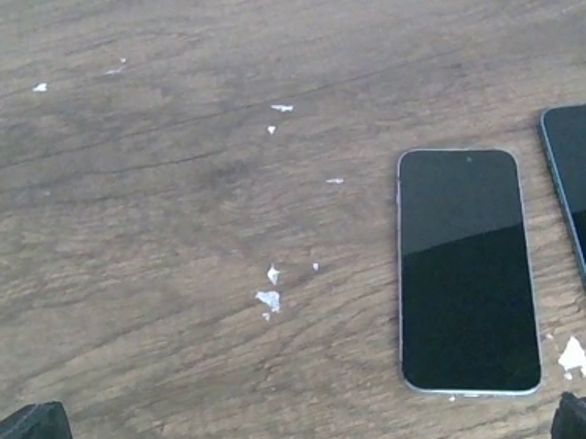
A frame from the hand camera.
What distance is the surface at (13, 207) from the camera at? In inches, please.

The camera is 15.9 in from the surface at (13, 207).

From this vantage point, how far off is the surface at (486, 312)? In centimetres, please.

32.3 cm.

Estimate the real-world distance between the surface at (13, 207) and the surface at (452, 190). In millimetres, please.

roughly 280 mm

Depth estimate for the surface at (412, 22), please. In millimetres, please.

Somewhere near 446 mm.

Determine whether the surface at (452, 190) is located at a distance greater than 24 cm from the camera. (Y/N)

Y

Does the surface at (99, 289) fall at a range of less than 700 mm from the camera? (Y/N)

Y

